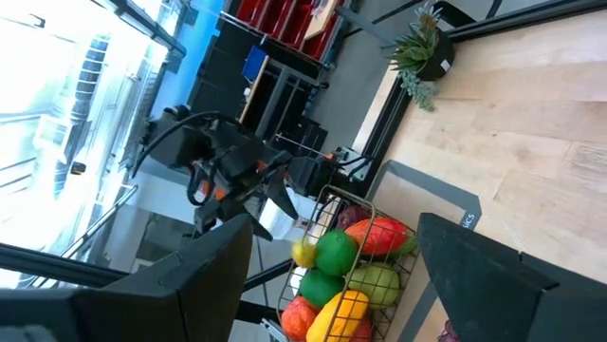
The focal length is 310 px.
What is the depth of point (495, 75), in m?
0.47
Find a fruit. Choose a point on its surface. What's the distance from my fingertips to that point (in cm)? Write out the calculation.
Where the fingertips would meet: at (334, 225), depth ≈ 10.9 cm
Fruit: at (336, 246), depth ≈ 47.3 cm
Ahead = object depth - fingertip depth = 47.3 - 10.9 = 36.4 cm
Right of the fingertips ≈ 3.8 cm
Down from the fingertips ≈ 9.4 cm
Distance = √(ahead² + right² + down²) = √(36.4² + 3.8² + 9.4²) = 37.8 cm
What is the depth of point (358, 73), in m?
3.38
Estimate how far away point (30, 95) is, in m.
2.96
